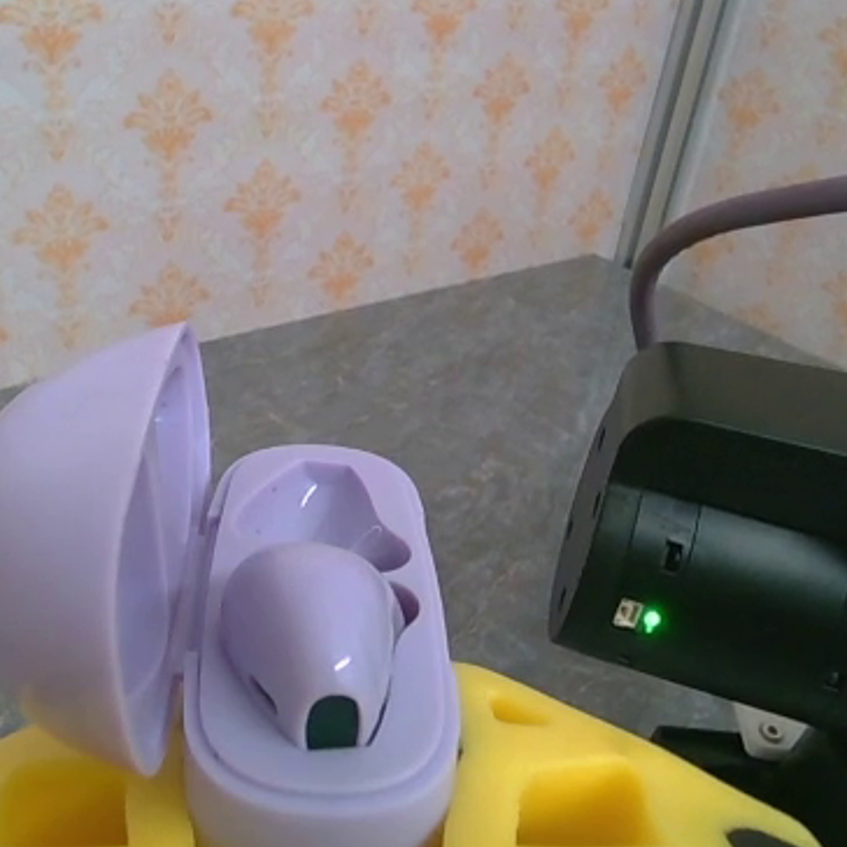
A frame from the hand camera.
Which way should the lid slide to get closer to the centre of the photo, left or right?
Right
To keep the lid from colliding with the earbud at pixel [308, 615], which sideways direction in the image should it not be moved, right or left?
Right
